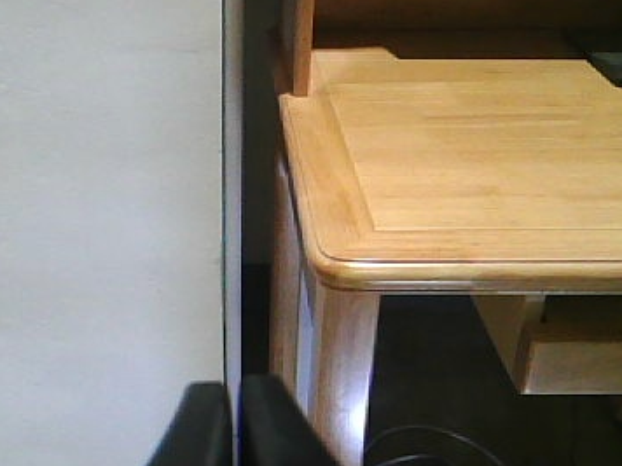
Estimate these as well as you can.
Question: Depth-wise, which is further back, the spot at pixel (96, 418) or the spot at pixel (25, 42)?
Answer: spot at pixel (96, 418)

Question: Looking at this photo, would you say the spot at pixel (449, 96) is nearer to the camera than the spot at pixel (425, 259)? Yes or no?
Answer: no

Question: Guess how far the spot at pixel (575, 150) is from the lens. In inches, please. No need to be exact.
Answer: 28

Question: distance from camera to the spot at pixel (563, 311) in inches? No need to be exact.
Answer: 24

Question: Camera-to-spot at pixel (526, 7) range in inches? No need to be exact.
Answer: 40

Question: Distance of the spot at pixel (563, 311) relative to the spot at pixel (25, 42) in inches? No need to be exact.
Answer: 19

